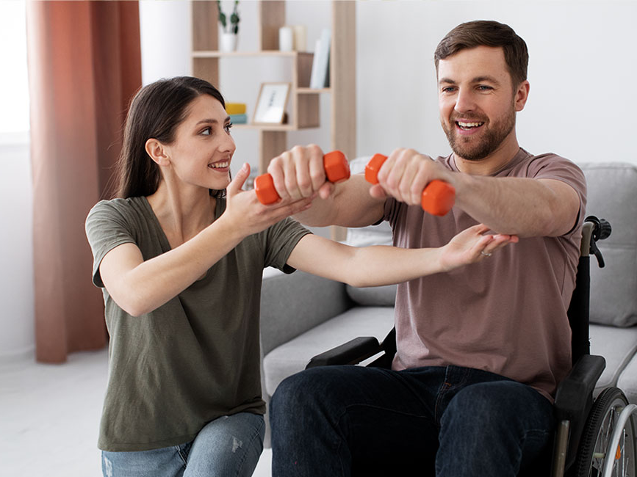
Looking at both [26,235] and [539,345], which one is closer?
[539,345]

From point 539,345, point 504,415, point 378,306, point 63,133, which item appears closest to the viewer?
point 504,415

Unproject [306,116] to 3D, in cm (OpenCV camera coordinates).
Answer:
(-6, -57, 371)

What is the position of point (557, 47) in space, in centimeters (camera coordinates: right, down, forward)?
(101, -81, 331)

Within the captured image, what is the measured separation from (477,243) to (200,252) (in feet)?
1.49

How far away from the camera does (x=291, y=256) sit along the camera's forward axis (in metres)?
1.52

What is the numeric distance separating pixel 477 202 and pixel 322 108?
282 centimetres

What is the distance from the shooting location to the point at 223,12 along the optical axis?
4.00 metres

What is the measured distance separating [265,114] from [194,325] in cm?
239

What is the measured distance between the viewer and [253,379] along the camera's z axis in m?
1.53

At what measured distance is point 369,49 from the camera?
3.74 metres

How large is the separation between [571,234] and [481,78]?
35 centimetres

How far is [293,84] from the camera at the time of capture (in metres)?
3.60

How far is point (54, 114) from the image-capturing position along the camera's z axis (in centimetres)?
337

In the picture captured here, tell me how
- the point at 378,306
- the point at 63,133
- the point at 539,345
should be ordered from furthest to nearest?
the point at 63,133, the point at 378,306, the point at 539,345

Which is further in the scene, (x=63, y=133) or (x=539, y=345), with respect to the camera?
(x=63, y=133)

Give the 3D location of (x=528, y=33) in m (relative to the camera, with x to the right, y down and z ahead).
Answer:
(0.90, -0.88, 3.36)

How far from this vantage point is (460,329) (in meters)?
1.49

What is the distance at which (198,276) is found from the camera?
52.5 inches

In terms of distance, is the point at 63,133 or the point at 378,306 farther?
the point at 63,133

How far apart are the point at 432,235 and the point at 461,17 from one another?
2.21 metres

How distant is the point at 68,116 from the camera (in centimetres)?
343

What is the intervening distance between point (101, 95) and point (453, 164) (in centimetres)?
235
